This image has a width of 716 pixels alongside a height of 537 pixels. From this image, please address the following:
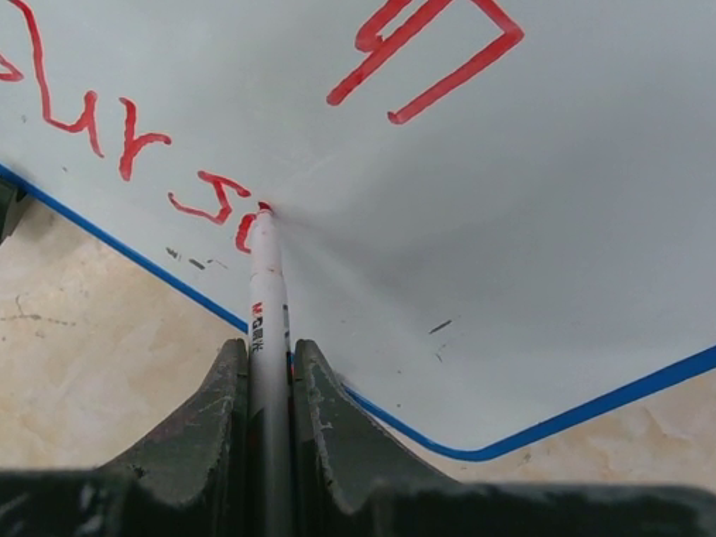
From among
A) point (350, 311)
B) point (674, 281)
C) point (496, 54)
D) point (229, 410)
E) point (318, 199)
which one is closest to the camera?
point (229, 410)

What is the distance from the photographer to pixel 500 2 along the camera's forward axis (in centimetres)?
11.9

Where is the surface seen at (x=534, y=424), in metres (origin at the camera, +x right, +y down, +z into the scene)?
(0.058, 0.052, 0.211)

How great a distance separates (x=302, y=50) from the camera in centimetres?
14.0

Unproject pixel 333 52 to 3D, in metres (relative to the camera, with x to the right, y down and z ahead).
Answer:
(-0.006, -0.049, 0.138)

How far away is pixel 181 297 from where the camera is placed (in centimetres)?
25.8

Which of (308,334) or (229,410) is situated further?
(308,334)

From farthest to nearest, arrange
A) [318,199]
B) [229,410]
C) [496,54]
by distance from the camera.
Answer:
1. [318,199]
2. [496,54]
3. [229,410]

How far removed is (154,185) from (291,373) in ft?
0.34

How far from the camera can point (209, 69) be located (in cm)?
15.4

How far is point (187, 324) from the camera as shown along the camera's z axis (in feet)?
0.85

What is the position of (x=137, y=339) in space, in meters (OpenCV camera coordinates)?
(-0.096, 0.031, 0.257)

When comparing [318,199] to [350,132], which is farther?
[318,199]

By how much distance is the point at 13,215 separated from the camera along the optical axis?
22.3 centimetres

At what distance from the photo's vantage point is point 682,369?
16.9 cm

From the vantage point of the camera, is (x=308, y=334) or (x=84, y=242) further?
(x=84, y=242)

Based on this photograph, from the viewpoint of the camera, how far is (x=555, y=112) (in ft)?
0.43

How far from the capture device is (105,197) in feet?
0.69

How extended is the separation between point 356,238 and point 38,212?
15.4cm

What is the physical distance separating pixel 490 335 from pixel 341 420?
0.10 meters

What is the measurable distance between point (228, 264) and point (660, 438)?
0.685 feet

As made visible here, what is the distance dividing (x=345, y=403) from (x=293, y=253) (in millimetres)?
99

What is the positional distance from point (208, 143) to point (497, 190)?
81 mm
